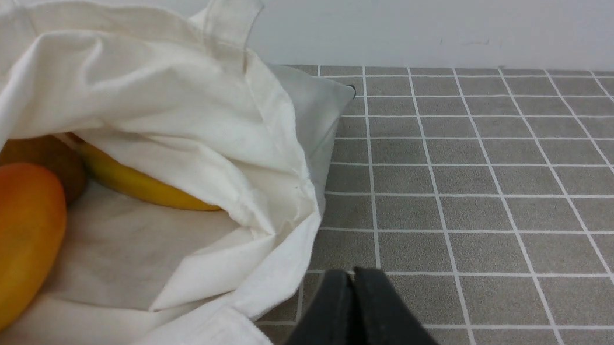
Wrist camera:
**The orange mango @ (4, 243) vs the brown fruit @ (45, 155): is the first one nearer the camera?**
Yep.

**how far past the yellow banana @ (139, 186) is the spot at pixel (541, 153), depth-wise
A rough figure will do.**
0.07 m.

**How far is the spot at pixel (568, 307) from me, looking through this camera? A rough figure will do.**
0.33 m.

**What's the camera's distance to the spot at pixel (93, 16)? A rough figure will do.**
0.33 m.

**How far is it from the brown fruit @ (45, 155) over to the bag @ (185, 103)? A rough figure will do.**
0.13 m.

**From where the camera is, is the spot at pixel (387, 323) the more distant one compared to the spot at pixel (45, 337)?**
Nope.

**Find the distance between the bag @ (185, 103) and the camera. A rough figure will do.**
0.35 m.

